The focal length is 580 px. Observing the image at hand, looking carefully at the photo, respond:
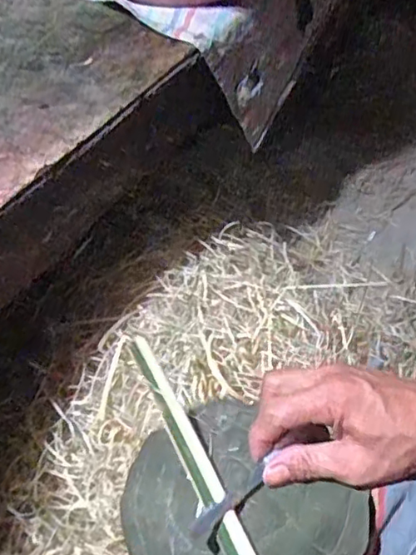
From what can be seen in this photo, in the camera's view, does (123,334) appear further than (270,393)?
Yes

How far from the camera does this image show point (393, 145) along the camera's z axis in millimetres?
1270

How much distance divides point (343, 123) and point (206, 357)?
29.79 inches

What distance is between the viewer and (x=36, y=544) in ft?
2.63

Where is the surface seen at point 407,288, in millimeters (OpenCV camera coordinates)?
(375, 20, 1065)

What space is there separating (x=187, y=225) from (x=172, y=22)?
0.36 m

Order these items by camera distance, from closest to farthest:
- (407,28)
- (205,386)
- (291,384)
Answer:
(291,384) < (205,386) < (407,28)

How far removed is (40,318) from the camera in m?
0.81

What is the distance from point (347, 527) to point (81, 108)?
445mm

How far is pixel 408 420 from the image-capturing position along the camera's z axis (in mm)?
375

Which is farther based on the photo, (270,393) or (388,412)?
(270,393)

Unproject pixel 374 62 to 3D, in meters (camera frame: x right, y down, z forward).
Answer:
(0.388, -0.499, 1.304)

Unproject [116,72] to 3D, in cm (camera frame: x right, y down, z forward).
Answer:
(-9.4, -21.5, 61.2)

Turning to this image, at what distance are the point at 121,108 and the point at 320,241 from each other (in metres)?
0.61

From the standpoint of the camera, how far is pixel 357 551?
370 millimetres

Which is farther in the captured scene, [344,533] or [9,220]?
[9,220]

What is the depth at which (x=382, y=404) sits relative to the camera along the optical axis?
0.38 meters

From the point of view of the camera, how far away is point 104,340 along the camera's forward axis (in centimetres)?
75.9

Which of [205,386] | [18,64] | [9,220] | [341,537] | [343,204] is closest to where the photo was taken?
[341,537]

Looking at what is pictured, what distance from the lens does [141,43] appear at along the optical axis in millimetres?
635

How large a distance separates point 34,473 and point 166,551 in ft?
1.36

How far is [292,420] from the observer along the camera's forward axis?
15.42 inches

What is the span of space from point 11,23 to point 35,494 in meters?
0.57
